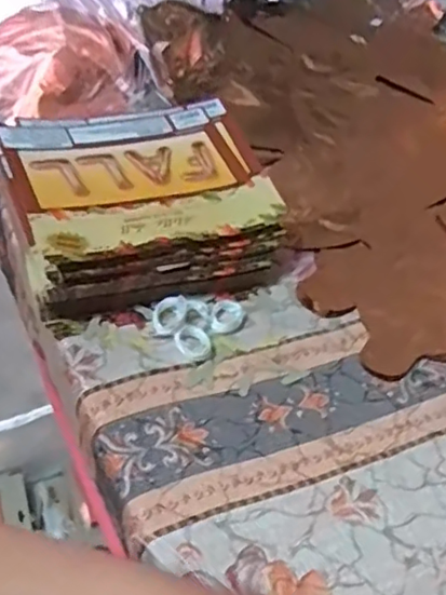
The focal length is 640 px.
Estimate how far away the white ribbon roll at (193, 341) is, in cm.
52.2
